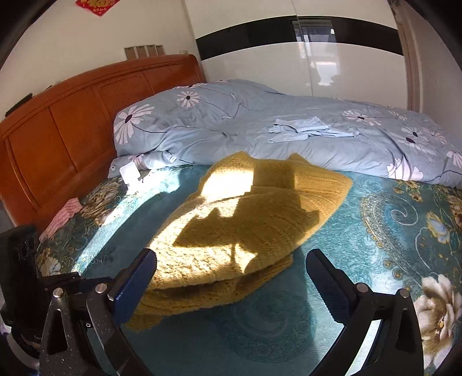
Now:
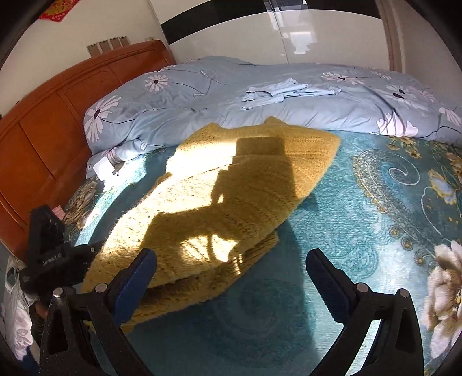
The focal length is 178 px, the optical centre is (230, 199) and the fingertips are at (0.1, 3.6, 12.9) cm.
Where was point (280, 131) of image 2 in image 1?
[302, 169]
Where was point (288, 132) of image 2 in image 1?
[309, 171]
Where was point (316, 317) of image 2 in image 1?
[316, 324]
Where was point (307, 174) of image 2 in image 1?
[322, 210]
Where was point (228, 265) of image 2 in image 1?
[251, 276]
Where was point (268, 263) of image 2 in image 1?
[282, 278]
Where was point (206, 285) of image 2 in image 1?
[231, 290]
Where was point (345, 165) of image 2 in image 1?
[354, 204]
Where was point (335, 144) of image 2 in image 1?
[347, 186]
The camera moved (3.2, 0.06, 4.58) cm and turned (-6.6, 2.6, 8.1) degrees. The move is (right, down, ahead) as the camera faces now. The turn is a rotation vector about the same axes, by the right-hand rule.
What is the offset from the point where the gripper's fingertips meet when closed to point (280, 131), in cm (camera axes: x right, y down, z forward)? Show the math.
In image 1: (302, 169)
Lens distortion: small
Corrected for the turn = (302, 169) rotated by (6.6, -2.6, -8.1) degrees = (288, 139)
Disparity in x = 288 - 280 = 8 px, too small to triangulate
Estimated depth: about 28.1 cm
Right of the camera: about 8.5 cm
Down from the camera: about -11.7 cm
From the fingertips = (right, down, depth) - fingertips = (8.5, -11.7, 28.1) - (0.1, 3.6, 12.9) = (8.4, -15.3, 15.2) cm
Between the fingers? no
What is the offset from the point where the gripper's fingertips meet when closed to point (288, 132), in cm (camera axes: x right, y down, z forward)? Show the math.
In image 1: (309, 171)
Lens distortion: small
Corrected for the turn = (309, 171) rotated by (6.6, -2.6, -8.1) degrees = (295, 140)
Disparity in y = 140 - 132 = 8 px, too small to triangulate
Estimated depth: about 27.1 cm
Right of the camera: about 9.7 cm
Down from the camera: about -11.3 cm
From the fingertips = (right, down, depth) - fingertips = (9.7, -11.3, 27.1) - (0.1, 3.6, 12.9) = (9.6, -14.9, 14.2) cm
Between the fingers? no
